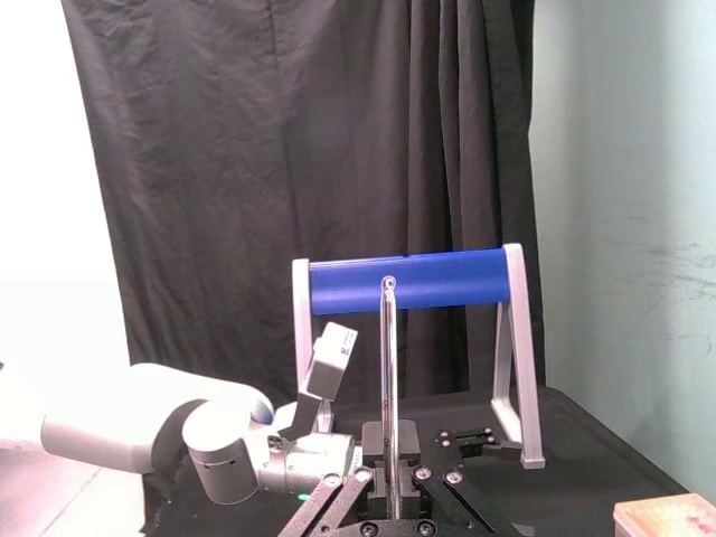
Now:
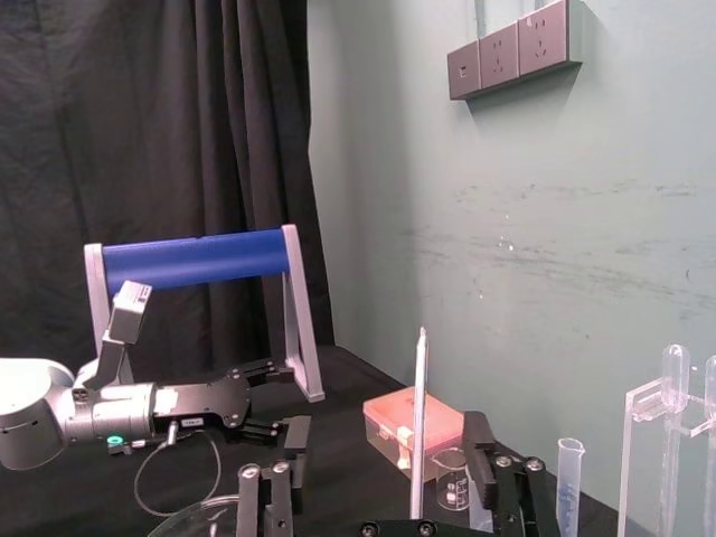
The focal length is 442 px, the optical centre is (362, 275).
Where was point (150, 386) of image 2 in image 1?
[347, 440]
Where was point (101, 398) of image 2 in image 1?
[295, 448]
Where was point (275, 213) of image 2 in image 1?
[487, 219]
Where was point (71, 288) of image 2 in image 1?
[283, 287]
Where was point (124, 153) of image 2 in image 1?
[336, 161]
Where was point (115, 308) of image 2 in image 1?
[315, 358]
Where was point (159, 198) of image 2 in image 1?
[364, 204]
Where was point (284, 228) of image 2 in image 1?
[507, 249]
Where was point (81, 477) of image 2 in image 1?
[275, 503]
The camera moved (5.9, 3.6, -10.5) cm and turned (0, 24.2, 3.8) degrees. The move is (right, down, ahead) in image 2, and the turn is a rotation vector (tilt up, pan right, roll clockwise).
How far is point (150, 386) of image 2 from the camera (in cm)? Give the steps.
Same point in image 1: (347, 440)
Lens distortion: small
With the camera's turn undone = (347, 440) rotated by (0, -24.2, -3.8) degrees = (158, 465)
Shift in y = 465 - 386 = 79 px
Pixels from centre = 465 - 275 = 190 px
Depth = (focal length * move down - pixels from centre * move ahead) / shift = (442 * 3.6 - 190 * (-10.5)) / 79 = (1591.2 - (-1995)) / 79 = 3586.2 / 79 = 45.4 cm
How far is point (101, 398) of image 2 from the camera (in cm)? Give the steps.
Same point in image 1: (295, 448)
Lens distortion: small
With the camera's turn undone = (295, 448) rotated by (0, -24.2, -3.8) degrees = (92, 489)
Shift in y = 489 - 398 = 91 px
Pixels from centre = 489 - 275 = 214 px
Depth = (focal length * move down - pixels from centre * move ahead) / shift = (442 * 3.6 - 214 * (-10.5)) / 91 = (1591.2 - (-2247)) / 91 = 3838.2 / 91 = 42.2 cm
